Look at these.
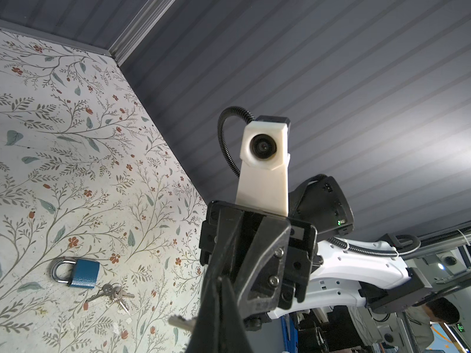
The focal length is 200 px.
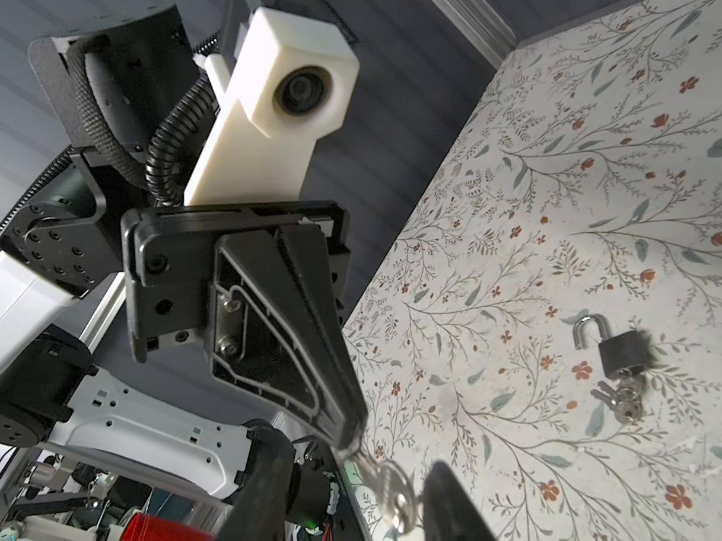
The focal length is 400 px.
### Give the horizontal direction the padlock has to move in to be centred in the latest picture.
left

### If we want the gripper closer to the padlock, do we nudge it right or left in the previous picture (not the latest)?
left

